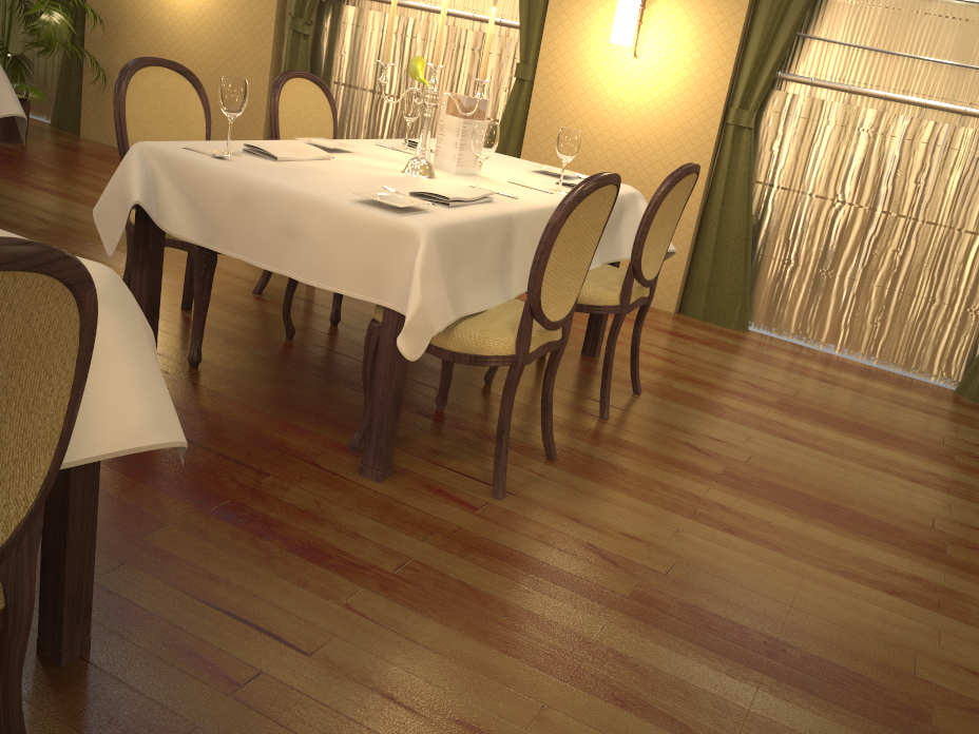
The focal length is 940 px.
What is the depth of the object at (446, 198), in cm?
283.8
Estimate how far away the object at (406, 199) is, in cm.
271.3
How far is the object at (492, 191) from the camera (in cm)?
310.6
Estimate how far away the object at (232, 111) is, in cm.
282.2
